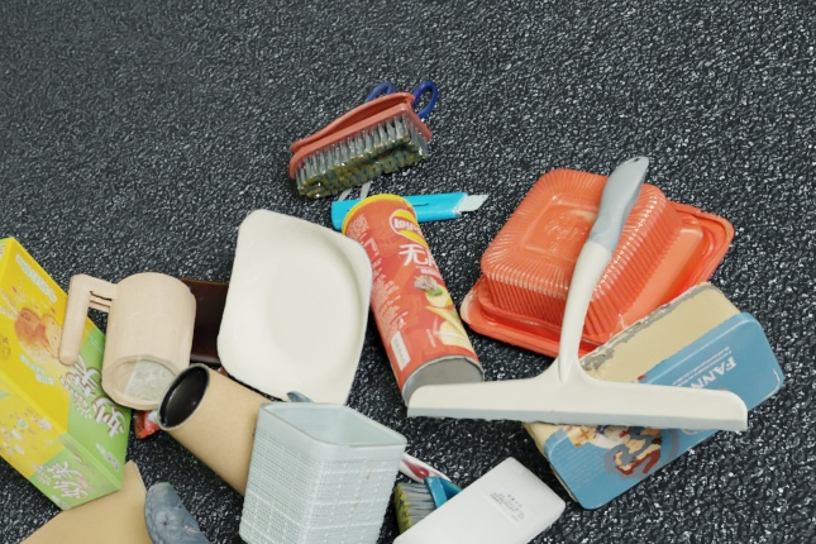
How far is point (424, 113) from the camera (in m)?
1.198
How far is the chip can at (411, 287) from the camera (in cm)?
100.0
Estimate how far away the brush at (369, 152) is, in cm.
115.7
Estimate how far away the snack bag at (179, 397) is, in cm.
109.6
